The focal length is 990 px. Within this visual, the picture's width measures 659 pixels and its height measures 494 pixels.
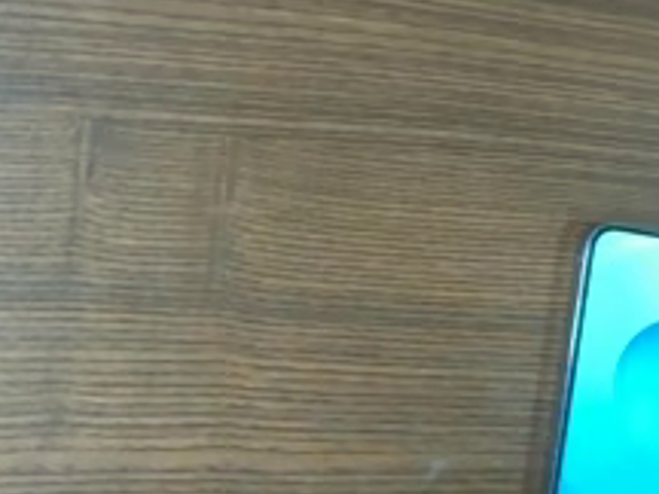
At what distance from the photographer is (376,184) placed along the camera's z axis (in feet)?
0.953

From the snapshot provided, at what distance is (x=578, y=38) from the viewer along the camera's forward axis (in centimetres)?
29.9

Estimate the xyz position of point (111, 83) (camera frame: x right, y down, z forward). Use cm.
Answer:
(-5.7, -4.4, 28.1)

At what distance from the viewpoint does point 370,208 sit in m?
0.290

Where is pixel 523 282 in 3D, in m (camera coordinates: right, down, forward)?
(0.059, 0.011, 0.296)

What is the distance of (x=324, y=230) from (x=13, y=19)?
0.098m

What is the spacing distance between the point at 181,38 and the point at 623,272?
0.474 feet

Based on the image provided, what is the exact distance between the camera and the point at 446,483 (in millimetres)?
293

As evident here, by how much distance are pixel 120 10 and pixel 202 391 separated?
0.106 metres

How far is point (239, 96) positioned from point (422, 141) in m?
0.053

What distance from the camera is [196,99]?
0.931ft

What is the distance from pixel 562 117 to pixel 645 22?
0.042 meters

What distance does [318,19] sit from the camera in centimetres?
28.8

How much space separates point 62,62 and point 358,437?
0.130m

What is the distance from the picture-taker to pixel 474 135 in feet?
0.965

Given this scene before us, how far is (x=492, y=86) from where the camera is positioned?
0.968 feet

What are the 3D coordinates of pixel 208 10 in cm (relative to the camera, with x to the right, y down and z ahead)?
(-3.2, -6.6, 28.4)

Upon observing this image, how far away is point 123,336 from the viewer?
11.07 inches
